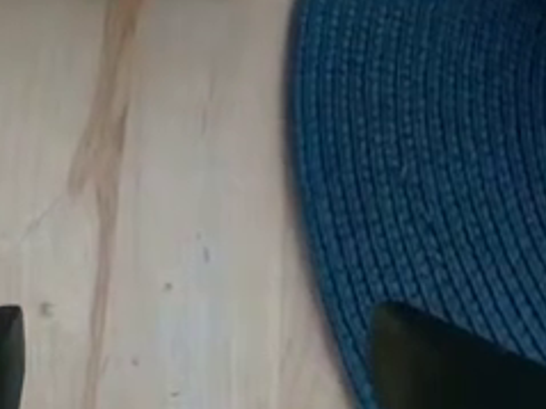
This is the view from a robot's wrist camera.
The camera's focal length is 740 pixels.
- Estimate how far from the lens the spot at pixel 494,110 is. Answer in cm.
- 24.2 cm
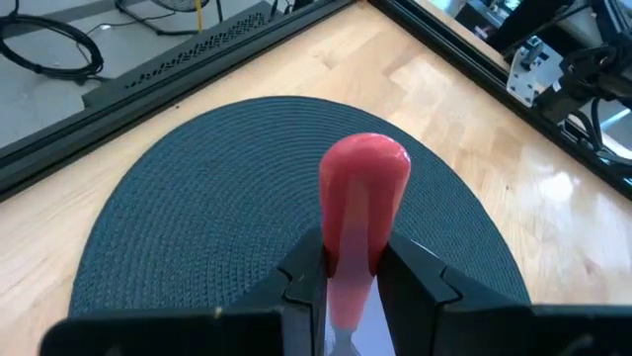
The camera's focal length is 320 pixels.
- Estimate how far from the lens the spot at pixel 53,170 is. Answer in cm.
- 19.2 cm
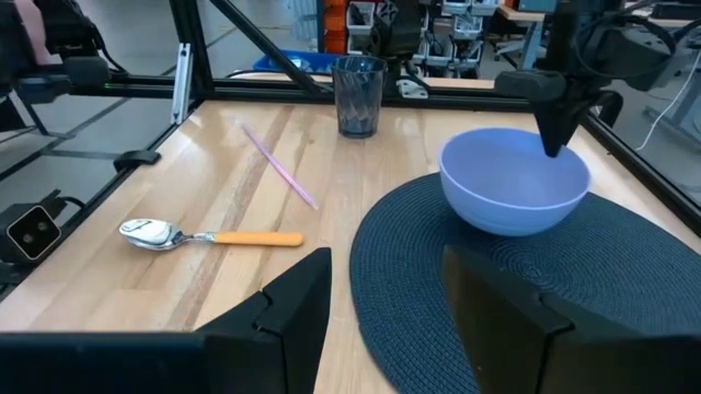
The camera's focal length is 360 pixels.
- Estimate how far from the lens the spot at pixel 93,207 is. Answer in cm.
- 43.4 cm
